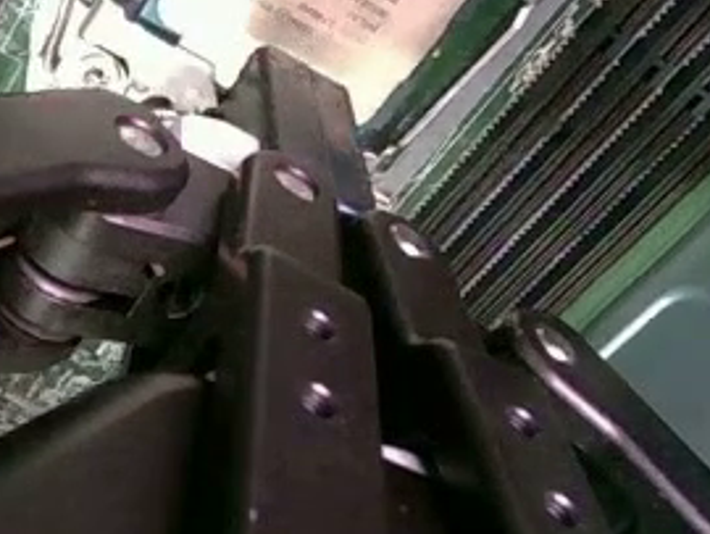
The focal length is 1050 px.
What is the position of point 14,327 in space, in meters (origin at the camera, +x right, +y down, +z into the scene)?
(-0.037, 0.007, 0.110)

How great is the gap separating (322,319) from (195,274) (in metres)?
0.02

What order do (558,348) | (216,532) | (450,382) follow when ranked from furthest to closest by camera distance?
1. (558,348)
2. (450,382)
3. (216,532)

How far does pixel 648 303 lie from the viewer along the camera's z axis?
0.719 ft

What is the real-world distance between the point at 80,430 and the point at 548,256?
147 millimetres

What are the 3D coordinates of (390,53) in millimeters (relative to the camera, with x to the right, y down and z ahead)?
(6, -37, 179)

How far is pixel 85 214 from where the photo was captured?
10.7 cm

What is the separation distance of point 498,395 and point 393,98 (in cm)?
9.5

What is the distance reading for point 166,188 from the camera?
11.3 centimetres

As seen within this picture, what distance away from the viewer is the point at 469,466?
0.10 meters

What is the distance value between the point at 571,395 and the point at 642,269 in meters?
0.10

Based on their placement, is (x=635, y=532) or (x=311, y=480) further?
(x=635, y=532)

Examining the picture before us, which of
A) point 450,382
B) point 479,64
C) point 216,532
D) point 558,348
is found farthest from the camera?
point 479,64

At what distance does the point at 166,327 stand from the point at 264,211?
1.7 cm

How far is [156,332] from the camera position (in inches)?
4.61

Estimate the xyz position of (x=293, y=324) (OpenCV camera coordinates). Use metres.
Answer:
(-0.006, 0.005, 0.094)

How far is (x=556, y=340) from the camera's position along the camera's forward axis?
13.1cm

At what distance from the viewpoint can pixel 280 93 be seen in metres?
0.15

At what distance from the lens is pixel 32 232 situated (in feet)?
0.35

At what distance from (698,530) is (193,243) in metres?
0.06

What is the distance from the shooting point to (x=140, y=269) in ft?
0.37

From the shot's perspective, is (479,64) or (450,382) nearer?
(450,382)
